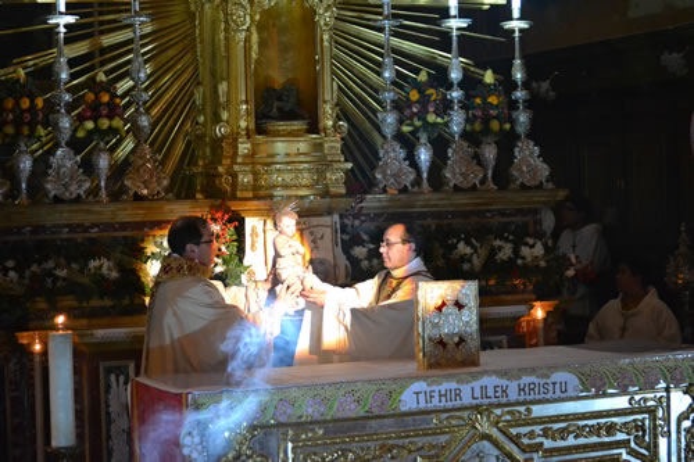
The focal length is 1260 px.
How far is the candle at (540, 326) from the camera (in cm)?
907.0
